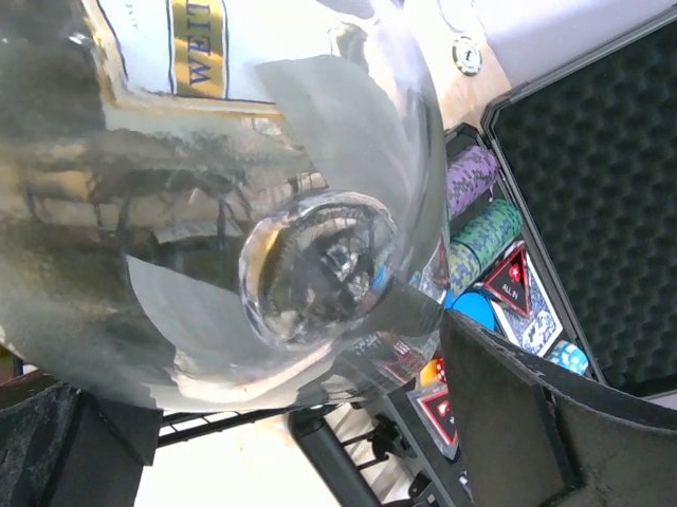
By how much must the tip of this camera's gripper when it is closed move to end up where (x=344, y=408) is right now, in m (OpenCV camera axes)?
(0.015, 0.104, 0.220)

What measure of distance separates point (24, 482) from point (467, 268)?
324 millimetres

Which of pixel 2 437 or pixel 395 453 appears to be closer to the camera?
pixel 2 437

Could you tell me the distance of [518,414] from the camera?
0.294ft

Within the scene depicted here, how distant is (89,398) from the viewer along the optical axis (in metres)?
0.087

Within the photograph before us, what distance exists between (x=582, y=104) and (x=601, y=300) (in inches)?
7.53

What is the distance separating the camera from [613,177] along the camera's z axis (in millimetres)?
412

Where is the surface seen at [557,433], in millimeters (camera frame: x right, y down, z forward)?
(36, 29, 75)

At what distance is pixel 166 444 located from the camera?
0.293m

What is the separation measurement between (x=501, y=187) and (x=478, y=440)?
332 mm

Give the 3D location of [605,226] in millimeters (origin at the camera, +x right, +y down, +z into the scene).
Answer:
(245, -25, 430)

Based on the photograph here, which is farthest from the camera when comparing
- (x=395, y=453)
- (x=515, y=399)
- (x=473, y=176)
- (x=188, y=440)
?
(x=473, y=176)

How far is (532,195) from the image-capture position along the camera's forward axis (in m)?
0.425

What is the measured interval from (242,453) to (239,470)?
12 millimetres

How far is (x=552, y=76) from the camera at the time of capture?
1.243 ft

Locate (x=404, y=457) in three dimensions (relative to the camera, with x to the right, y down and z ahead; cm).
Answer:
(4.8, 15.0, 33.5)

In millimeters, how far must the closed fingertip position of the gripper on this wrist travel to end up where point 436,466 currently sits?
258

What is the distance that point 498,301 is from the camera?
0.383 m

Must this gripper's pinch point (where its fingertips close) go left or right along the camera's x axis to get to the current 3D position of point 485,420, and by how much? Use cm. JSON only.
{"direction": "right", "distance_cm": 4.5}

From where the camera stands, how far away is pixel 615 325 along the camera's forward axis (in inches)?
18.27

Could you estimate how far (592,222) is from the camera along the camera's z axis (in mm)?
429

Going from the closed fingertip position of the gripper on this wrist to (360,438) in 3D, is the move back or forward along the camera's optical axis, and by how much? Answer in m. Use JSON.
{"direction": "forward", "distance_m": 0.198}

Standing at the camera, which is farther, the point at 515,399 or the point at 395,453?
the point at 395,453

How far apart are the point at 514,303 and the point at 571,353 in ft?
0.316

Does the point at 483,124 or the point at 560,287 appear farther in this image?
the point at 560,287

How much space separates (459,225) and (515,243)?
0.208 ft

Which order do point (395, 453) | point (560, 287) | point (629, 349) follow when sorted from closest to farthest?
point (395, 453)
point (560, 287)
point (629, 349)
